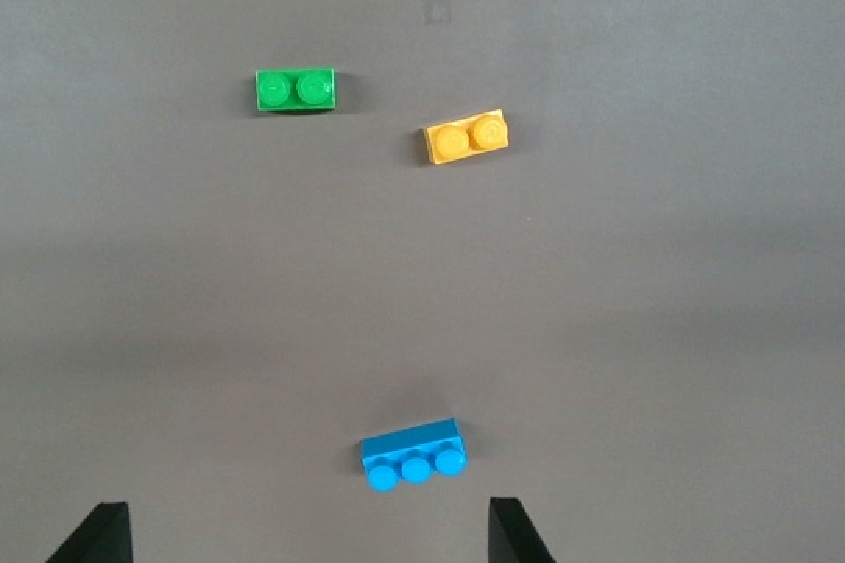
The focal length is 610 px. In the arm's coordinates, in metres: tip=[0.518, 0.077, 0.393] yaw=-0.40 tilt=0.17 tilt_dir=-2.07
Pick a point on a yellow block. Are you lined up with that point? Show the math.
Yellow block: pixel (459, 139)
Where the gripper would land: (345, 240)
Gap right in the image ~ 0.094 m
Gap up in the image ~ 0.088 m
Image right, in the arm's axes = (cos(yaw), sin(yaw)) = (cos(-0.40), sin(-0.40)) = (0.921, -0.389)
Image up, in the arm's axes = (-sin(yaw), cos(yaw)) = (0.389, 0.921)
Move = gap right * image right + gap up * image up = 0.094 * (0.921, -0.389) + 0.088 * (0.389, 0.921) = (0.121, 0.044) m
Goal = tip + move = (0.518, 0.077) + (0.121, 0.044) = (0.639, 0.121) m
Length of the move = sqrt(0.121**2 + 0.044**2) = 0.129 m
Lined up (within 0.02 m)? 0.129 >= 0.02, so no
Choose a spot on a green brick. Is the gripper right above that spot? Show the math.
Green brick: pixel (286, 89)
Where the gripper would land: (345, 240)
Gap right in the image ~ -0.042 m
Gap up in the image ~ 0.129 m
Image right, in the arm's axes = (cos(yaw), sin(yaw)) = (cos(-0.40), sin(-0.40)) = (0.921, -0.389)
Image up, in the arm's axes = (-sin(yaw), cos(yaw)) = (0.389, 0.921)
Move = gap right * image right + gap up * image up = -0.042 * (0.921, -0.389) + 0.129 * (0.389, 0.921) = (0.011, 0.135) m
Goal = tip + move = (0.518, 0.077) + (0.011, 0.135) = (0.529, 0.212) m
Length of the move = sqrt(0.011**2 + 0.135**2) = 0.135 m
Lined up (within 0.02 m)? 0.135 >= 0.02, so no
